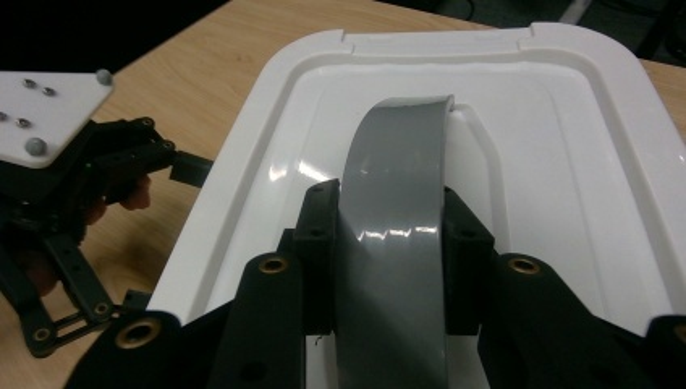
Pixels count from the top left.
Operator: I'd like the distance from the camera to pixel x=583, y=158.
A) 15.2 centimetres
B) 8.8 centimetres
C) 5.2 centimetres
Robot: A)
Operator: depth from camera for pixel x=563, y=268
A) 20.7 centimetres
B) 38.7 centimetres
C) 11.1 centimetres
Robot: C)
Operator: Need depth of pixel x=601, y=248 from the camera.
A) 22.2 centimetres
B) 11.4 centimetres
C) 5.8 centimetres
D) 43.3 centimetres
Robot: B)
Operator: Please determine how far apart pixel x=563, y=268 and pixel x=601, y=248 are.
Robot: 1.6 centimetres
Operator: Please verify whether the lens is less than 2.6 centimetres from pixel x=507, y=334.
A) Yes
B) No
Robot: B)
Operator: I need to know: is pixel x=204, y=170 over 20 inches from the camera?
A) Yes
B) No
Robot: B)
